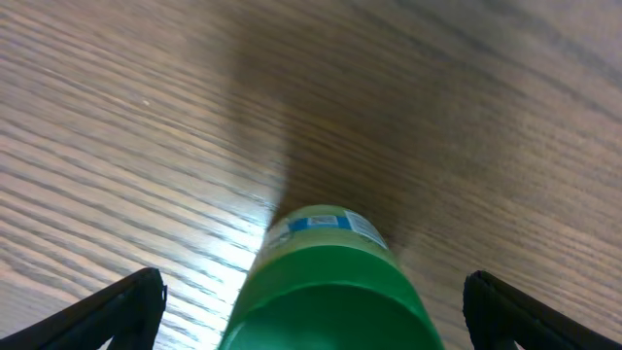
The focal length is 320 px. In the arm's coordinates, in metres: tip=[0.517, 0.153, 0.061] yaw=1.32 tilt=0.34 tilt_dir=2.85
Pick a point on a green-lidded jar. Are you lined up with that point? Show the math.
Green-lidded jar: at (328, 297)
Going straight down, the gripper lands at: (310, 287)
Error right in the picture ≈ 0.005 m
Error up in the picture ≈ 0.003 m
Picture right, in the arm's axes = (cos(yaw), sin(yaw)) = (cos(1.32), sin(1.32)) = (0.248, 0.969)
Picture up, in the arm's axes = (-sin(yaw), cos(yaw)) = (-0.969, 0.248)
Move = error right · picture right + error up · picture up = 0.005 · (0.248, 0.969) + 0.003 · (-0.969, 0.248) = (-0.002, 0.006) m
Goal = tip + move = (0.517, 0.153) + (-0.002, 0.006) = (0.515, 0.159) m
Distance to move = √((-0.002)² + 0.006²) = 0.006 m
Lined up (within 0.02 m)? 0.006 < 0.02, so yes
